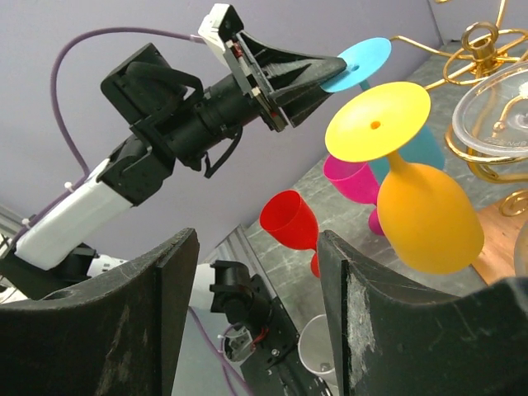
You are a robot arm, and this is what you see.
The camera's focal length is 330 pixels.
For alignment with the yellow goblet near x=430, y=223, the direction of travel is right.
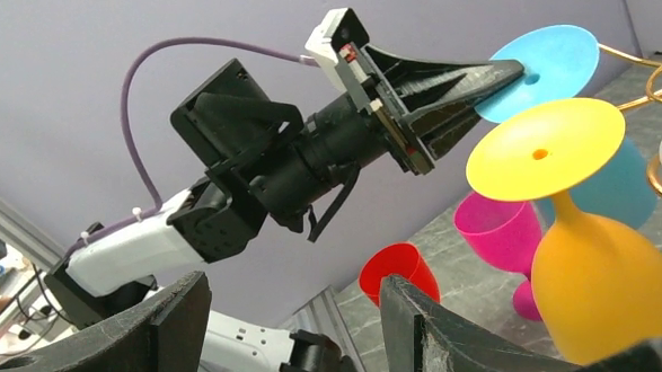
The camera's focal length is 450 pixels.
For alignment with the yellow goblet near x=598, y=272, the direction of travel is right.
